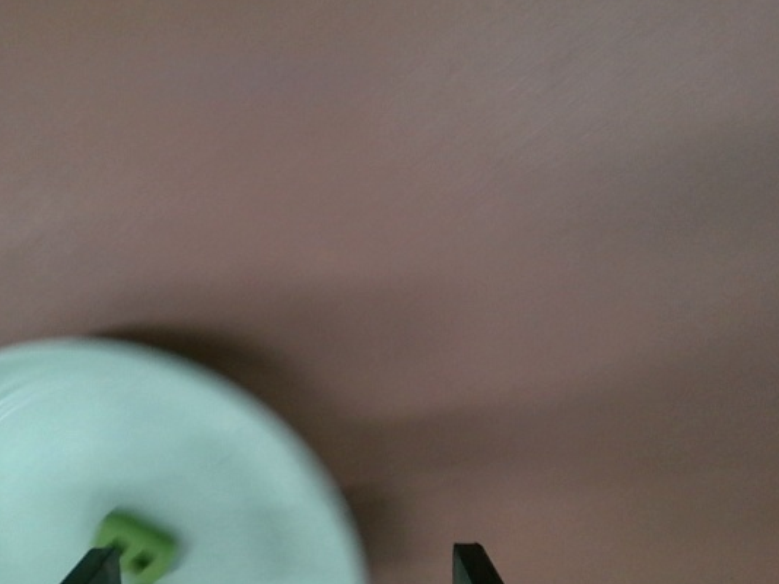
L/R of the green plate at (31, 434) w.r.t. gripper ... left
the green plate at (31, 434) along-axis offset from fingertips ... 61 mm
